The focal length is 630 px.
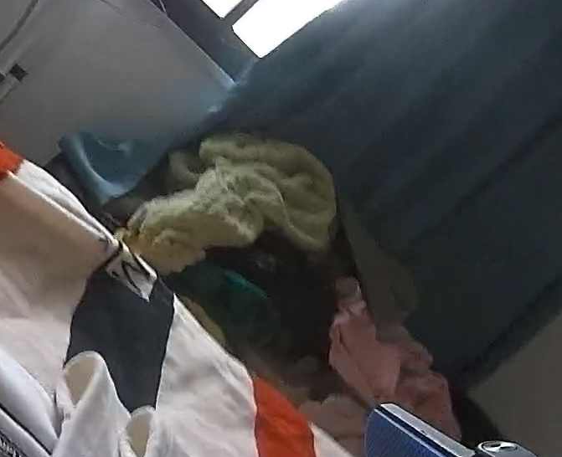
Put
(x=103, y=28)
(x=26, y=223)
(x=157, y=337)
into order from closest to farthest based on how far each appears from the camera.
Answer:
(x=26, y=223), (x=157, y=337), (x=103, y=28)

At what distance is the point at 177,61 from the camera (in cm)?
160.2

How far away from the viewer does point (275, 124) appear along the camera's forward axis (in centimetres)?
163.8

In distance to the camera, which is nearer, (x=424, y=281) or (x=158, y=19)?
(x=158, y=19)

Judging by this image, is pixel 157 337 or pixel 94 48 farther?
pixel 94 48

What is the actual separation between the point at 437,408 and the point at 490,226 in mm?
636

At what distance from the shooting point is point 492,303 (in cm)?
198.8

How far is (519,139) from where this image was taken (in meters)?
1.822

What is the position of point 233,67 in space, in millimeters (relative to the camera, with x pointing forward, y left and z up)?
(1717, 125, 453)

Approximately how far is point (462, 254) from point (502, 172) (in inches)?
11.29

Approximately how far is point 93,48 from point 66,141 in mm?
288

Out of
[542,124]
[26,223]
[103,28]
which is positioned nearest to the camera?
[26,223]

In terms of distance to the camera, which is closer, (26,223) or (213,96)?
(26,223)

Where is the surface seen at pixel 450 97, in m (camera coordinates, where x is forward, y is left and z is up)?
(1.740, -0.497, 0.376)

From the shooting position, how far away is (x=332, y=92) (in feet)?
5.441

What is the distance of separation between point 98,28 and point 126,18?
7.7 cm

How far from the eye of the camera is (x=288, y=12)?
1760mm

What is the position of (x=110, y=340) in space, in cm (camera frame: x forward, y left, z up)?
(46.4, 13.1, -8.7)

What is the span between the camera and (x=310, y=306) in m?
1.423

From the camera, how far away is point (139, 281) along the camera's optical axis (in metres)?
0.578

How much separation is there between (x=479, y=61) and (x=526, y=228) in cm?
56.1

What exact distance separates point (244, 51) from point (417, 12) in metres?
0.501

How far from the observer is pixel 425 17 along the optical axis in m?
1.647
